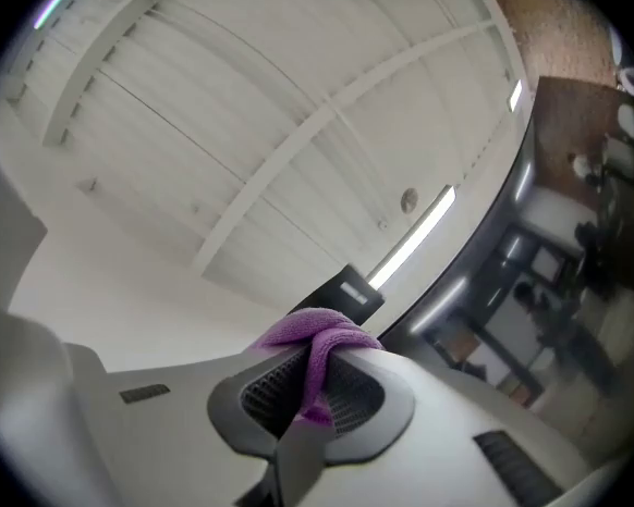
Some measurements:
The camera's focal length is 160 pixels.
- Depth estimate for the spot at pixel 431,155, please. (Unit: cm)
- 146.5 centimeters.
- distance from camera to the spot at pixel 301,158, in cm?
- 114.1 centimeters.
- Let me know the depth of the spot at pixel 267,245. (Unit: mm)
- Somewhere near 1392 millimeters.
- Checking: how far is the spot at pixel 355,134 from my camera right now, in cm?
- 115.7 centimeters or so.
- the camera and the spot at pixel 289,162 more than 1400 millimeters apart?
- No.
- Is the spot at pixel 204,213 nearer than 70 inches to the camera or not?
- Yes.
